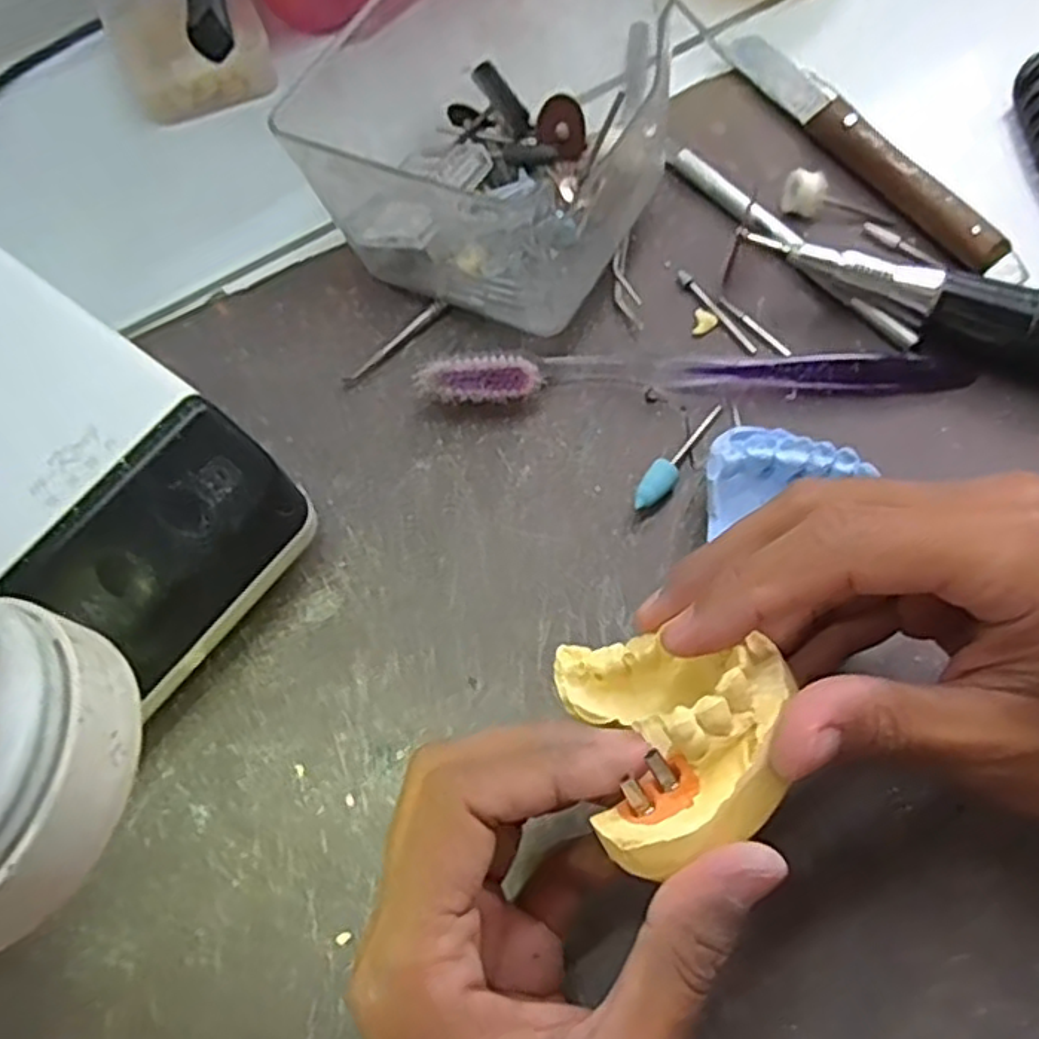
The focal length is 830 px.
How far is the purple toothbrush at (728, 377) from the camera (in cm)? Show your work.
Opposite edges: (415, 377), (974, 377)
True size across the view ≈ 19.2 cm
Size in the image = 974 - 415 = 559 px
Distance from the camera = focal length * true size / size in the image = 830 * 19.2 / 559 = 28.5 cm
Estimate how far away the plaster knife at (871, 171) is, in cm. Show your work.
Opposite edges: (732, 39), (1016, 281)
True size across the view ≈ 14.2 cm
Size in the image = sqrt((1016 - 732)^2 + (281 - 39)^2) = 373 px
Distance from the camera = focal length * true size / size in the image = 830 * 14.2 / 373 = 31.6 cm
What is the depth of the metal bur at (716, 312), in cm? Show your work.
Opposite edges: (677, 273), (756, 354)
True size across the view ≈ 4.1 cm
Size in the image = sqrt((756 - 677)^2 + (354 - 273)^2) = 113 px
Distance from the camera = focal length * true size / size in the image = 830 * 4.1 / 113 = 30.1 cm
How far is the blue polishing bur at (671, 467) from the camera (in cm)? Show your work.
Opposite edges: (718, 404), (643, 516)
True size across the view ≈ 4.6 cm
Size in the image = sqrt((718 - 643)^2 + (516 - 404)^2) = 135 px
Distance from the camera = focal length * true size / size in the image = 830 * 4.6 / 135 = 28.3 cm
